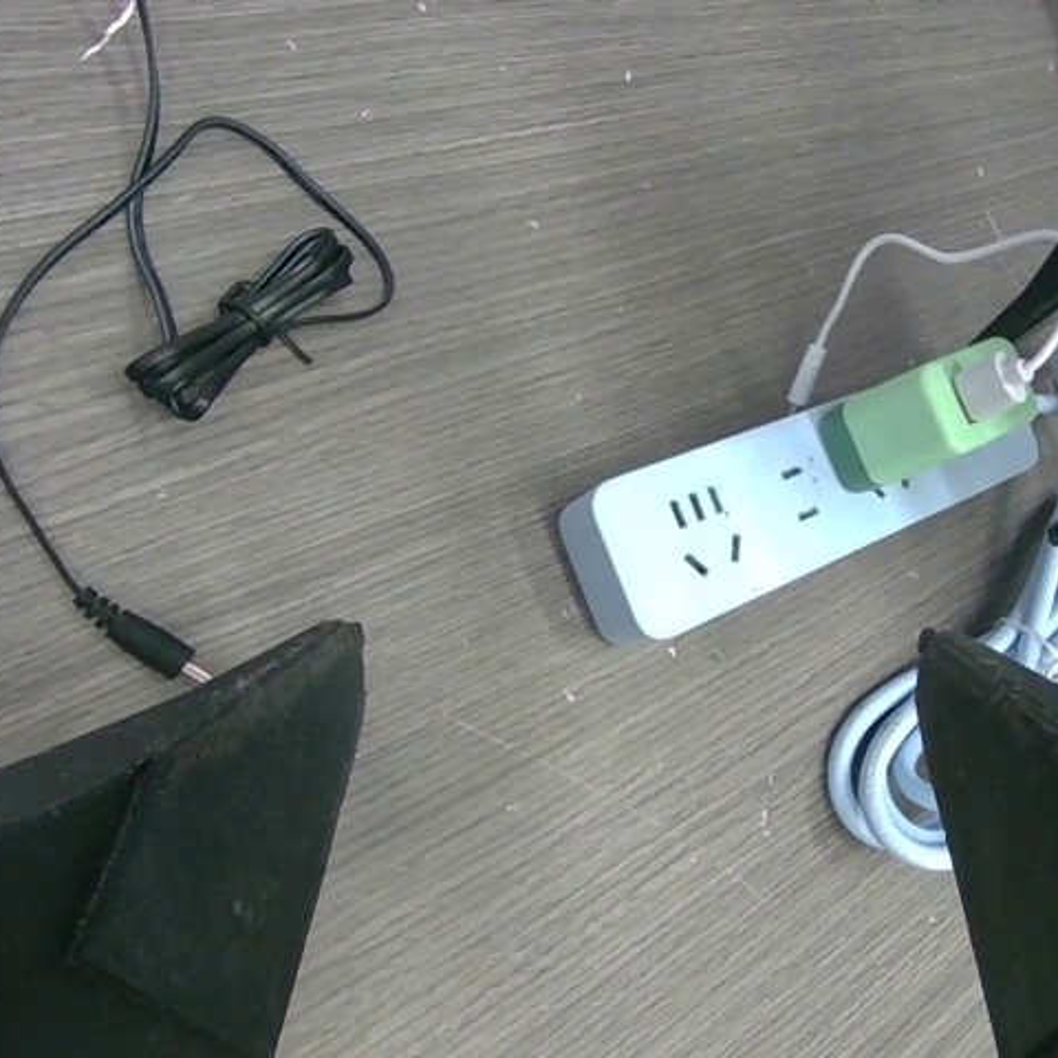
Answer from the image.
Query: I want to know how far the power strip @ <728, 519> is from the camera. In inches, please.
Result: Close to 10 inches.
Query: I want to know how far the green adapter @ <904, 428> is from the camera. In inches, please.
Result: Close to 10 inches.
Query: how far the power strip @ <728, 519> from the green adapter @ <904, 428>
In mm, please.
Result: Around 54 millimeters.
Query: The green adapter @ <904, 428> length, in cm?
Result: About 6 centimeters.
